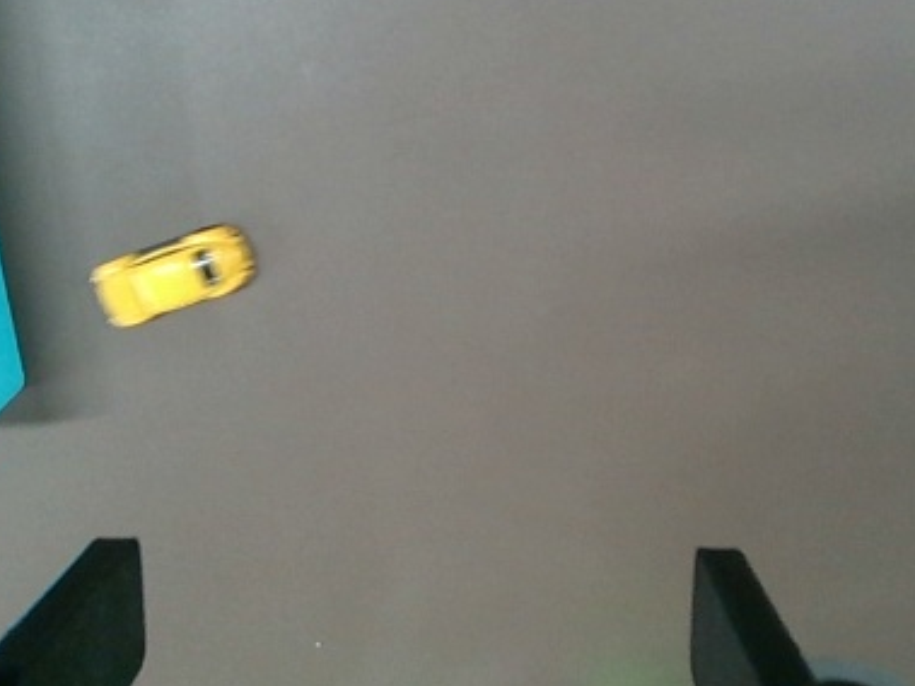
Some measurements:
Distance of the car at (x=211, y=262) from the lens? The car at (x=211, y=262) sits about 0.637 m away.
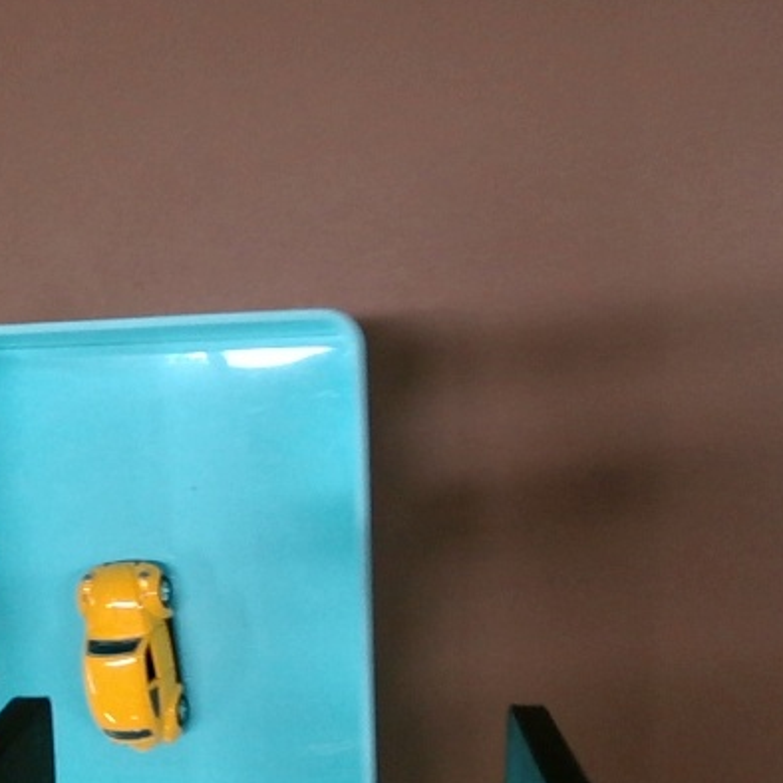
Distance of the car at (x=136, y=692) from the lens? The car at (x=136, y=692) sits about 0.400 m away.
